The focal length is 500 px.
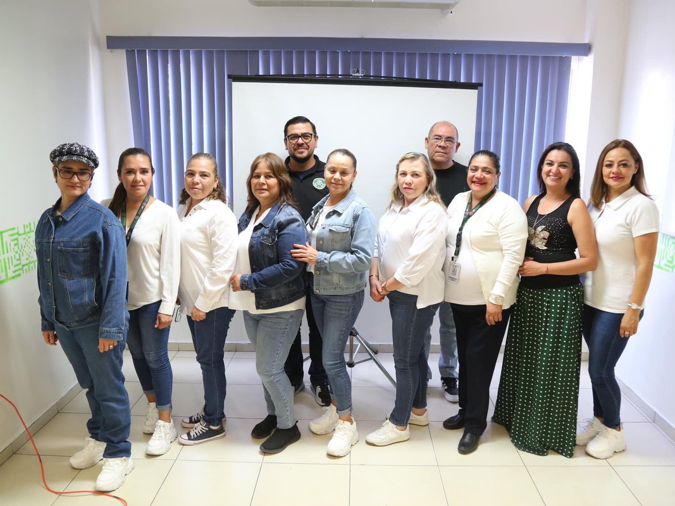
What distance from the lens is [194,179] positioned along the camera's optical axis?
2479mm

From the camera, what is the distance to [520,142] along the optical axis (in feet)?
12.3

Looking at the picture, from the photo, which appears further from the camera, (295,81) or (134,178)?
(295,81)

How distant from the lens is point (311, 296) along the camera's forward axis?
2.51 meters

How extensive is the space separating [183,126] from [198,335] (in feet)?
6.20

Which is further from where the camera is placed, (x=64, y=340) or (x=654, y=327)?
(x=654, y=327)

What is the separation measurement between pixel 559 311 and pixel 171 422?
2071 mm

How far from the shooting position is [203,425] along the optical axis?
2700 mm

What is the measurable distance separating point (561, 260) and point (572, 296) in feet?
0.61

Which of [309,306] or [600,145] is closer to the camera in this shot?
[309,306]

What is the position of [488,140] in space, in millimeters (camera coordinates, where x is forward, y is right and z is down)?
(3766, 1142, -853)

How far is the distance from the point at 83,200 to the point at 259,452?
1.48 meters

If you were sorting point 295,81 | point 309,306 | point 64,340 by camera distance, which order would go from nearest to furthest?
1. point 64,340
2. point 309,306
3. point 295,81

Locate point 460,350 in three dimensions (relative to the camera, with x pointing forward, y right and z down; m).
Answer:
(2.65, 0.65, 0.52)

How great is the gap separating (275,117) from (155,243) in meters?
1.43

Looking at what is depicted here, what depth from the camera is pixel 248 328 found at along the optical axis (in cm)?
253

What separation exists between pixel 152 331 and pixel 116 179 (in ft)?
6.15

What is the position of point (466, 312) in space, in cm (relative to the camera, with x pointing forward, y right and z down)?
(251, 65, 30)

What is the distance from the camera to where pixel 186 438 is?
2.64m

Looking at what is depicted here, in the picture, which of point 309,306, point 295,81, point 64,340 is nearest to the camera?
point 64,340

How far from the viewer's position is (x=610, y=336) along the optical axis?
2402 mm

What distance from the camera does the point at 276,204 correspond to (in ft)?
7.91

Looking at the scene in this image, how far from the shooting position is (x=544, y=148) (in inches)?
149
